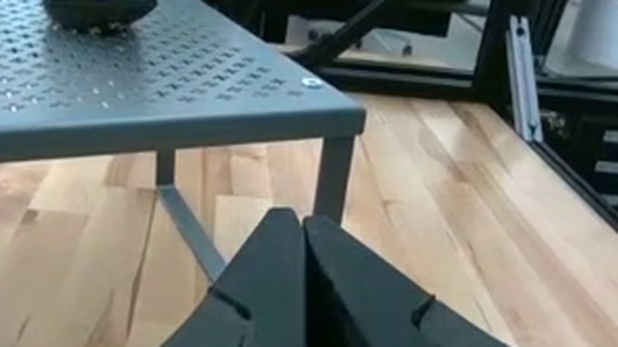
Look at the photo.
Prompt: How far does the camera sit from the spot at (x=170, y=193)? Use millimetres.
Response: 515 millimetres.

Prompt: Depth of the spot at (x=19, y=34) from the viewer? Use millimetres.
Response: 318 millimetres.

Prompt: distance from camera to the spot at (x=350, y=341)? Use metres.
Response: 0.076 metres.

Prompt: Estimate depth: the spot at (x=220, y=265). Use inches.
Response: 17.3 inches.

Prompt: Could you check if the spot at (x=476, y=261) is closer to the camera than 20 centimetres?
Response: No.

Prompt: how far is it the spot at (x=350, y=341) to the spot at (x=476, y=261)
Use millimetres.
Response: 423 millimetres.

